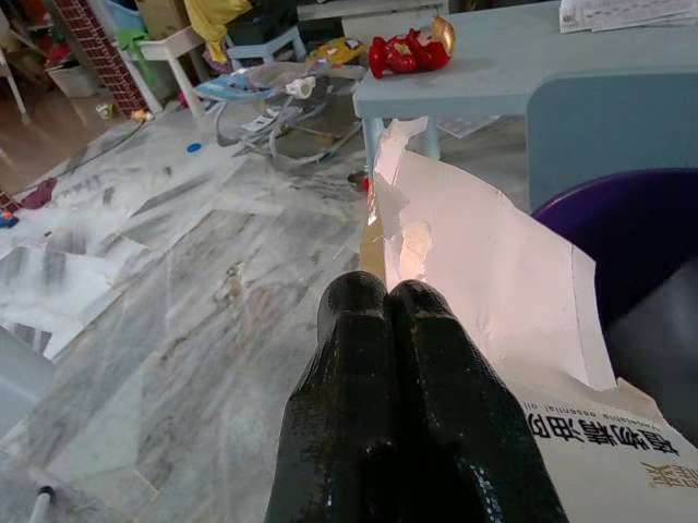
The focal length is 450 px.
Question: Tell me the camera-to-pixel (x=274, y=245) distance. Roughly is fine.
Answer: 142 cm.

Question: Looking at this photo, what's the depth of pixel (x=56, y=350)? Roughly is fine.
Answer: 130 cm.

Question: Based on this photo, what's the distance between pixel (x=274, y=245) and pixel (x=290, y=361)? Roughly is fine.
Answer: 45 cm.

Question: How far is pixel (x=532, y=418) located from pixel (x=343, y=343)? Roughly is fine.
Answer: 7 cm.

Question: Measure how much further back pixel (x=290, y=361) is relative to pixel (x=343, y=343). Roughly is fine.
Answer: 102 cm.

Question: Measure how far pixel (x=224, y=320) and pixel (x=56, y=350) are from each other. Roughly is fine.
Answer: 53 cm.

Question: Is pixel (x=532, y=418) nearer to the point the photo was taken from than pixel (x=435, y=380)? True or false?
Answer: False.

